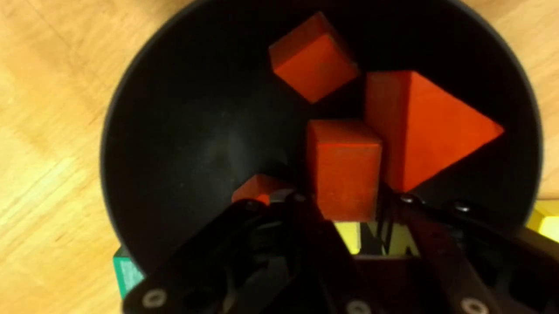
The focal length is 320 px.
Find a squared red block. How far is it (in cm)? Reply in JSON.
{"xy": [347, 179], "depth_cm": 14.1}
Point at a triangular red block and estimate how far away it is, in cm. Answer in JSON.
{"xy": [441, 130], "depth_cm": 12.0}
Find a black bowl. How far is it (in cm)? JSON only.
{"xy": [192, 100], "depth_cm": 15.1}
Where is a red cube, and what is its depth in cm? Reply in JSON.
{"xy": [315, 69], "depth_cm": 14.0}
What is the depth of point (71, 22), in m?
0.167
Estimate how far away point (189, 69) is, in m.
0.133
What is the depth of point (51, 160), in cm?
20.1
